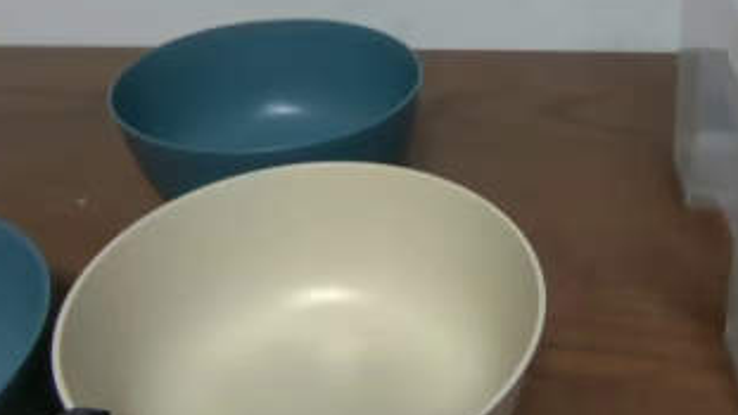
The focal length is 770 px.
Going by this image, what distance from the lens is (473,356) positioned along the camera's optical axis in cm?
30.3

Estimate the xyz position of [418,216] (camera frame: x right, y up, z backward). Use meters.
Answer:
(0.022, -0.004, -0.324)

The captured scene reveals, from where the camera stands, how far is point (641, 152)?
1.482ft

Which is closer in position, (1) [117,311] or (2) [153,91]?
(1) [117,311]

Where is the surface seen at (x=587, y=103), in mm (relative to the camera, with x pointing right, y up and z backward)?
(149, 71, -508)

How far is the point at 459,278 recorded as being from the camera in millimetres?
313

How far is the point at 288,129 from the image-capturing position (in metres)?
0.485

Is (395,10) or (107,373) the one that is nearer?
(107,373)

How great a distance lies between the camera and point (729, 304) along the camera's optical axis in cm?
30.5

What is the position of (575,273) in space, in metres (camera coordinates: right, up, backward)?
(0.100, -0.032, -0.366)

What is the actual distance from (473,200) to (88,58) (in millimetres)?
421

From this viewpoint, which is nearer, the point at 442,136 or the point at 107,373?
the point at 107,373

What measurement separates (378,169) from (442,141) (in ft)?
0.511

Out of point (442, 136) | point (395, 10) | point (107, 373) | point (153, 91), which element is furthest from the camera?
point (395, 10)

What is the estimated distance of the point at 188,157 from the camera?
36.0cm

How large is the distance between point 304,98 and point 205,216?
0.584ft

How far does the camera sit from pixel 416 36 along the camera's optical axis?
1.941ft

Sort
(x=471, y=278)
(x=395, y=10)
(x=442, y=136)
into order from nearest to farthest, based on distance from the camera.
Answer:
(x=471, y=278), (x=442, y=136), (x=395, y=10)

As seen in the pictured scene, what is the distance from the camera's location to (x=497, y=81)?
0.545 m

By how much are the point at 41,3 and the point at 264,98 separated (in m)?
0.246

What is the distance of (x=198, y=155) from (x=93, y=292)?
91 mm

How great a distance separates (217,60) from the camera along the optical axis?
0.476 meters

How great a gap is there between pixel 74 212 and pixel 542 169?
262 mm
